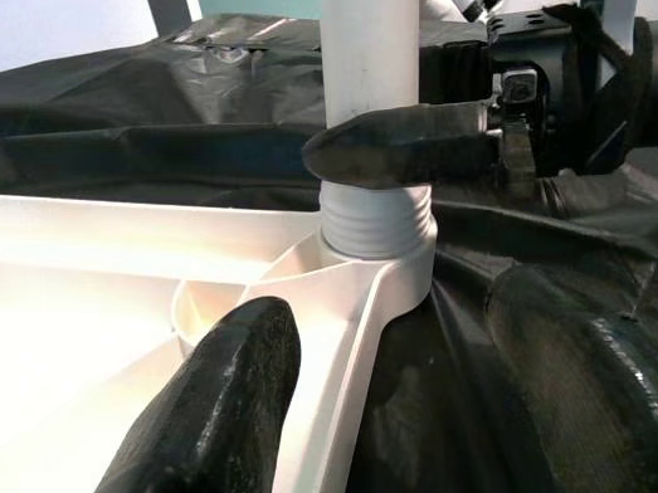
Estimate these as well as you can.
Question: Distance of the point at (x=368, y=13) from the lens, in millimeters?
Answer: 157 mm

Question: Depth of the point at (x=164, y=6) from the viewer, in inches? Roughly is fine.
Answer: 30 in

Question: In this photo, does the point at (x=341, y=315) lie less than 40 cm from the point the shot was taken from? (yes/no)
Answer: yes

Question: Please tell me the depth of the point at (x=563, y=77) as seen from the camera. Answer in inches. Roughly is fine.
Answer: 6 in

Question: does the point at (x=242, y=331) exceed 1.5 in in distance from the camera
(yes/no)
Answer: yes

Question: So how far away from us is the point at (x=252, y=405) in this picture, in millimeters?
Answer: 70 mm

